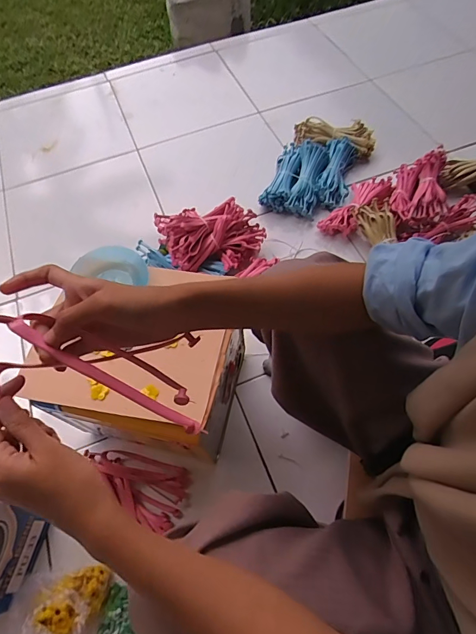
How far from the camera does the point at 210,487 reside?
2.211 ft

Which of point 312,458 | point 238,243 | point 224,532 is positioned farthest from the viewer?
point 238,243

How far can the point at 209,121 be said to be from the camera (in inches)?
55.26

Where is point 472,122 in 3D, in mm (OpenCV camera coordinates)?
(828, -688, 1343)

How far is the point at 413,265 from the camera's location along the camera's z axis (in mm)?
316

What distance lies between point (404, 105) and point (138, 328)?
4.262 feet

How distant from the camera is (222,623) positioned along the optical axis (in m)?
0.259

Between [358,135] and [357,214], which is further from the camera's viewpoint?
[358,135]

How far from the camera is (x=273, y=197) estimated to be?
35.76 inches

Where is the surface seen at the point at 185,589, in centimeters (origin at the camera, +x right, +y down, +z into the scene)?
(-3.7, 18.8, 26.3)

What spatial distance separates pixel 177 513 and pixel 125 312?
1.648 feet

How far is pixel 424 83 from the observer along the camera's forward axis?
1.166m

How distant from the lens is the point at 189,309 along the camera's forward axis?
12.54 inches

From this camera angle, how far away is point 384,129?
4.238 ft

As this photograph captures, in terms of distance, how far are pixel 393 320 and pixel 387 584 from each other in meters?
0.256

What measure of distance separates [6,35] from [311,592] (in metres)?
2.411

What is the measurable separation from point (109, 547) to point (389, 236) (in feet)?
2.563

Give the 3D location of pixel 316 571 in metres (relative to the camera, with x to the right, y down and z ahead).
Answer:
(0.072, 0.235, 0.350)

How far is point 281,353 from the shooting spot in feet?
1.382

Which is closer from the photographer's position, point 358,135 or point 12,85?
point 358,135

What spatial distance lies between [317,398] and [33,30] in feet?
7.500

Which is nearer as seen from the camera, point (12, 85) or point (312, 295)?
point (312, 295)

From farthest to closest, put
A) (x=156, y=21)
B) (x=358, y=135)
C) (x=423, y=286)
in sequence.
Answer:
(x=156, y=21), (x=358, y=135), (x=423, y=286)
